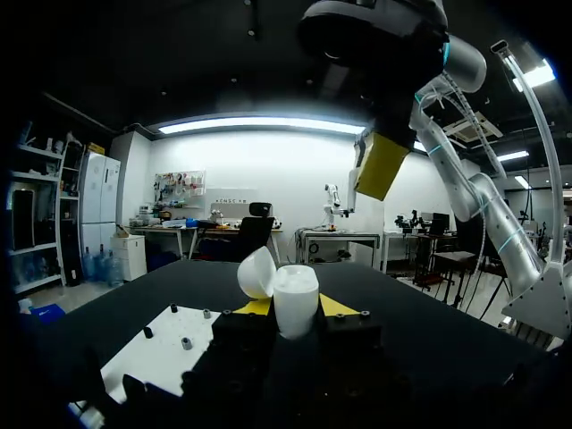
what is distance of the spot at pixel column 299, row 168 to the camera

10.1ft

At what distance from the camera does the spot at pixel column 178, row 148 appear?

9.4ft

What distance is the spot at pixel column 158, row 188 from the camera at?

9.3ft

